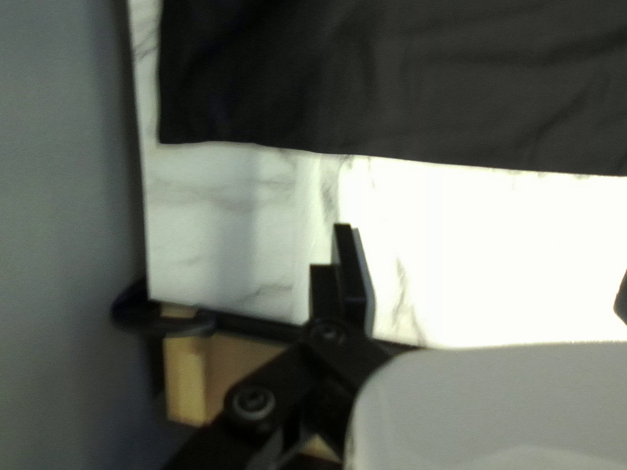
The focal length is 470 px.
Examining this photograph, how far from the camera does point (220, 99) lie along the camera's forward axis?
406 millimetres

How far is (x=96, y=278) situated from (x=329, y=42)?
30.7 centimetres

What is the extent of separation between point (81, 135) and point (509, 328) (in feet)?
1.336

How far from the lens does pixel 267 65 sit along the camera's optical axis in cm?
39.0

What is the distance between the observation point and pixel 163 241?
1.546 feet

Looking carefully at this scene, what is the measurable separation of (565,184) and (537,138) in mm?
43

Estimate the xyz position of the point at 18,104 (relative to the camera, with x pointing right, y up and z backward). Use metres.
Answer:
(-0.219, 0.097, -0.342)

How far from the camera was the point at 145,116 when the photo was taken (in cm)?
43.5

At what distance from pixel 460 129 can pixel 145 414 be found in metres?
0.483

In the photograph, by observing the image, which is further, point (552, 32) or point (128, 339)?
point (128, 339)

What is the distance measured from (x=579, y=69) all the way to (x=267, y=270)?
29.6cm

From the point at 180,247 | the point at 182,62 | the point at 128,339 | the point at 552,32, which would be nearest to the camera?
the point at 552,32

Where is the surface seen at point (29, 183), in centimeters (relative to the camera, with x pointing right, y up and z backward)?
(-22.3, 4.1, -36.1)

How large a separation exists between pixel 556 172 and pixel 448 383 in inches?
13.45

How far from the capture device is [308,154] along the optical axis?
0.410 m

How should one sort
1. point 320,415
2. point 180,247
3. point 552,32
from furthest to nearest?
point 180,247 > point 552,32 > point 320,415

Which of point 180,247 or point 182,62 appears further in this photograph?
point 180,247

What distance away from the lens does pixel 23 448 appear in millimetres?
388

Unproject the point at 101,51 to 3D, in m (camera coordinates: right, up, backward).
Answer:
(-0.187, 0.161, -0.410)

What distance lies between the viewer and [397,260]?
1.373 feet

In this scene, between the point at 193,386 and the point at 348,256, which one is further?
the point at 193,386

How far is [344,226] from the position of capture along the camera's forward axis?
0.453 ft

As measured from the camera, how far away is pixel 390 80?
37.4cm
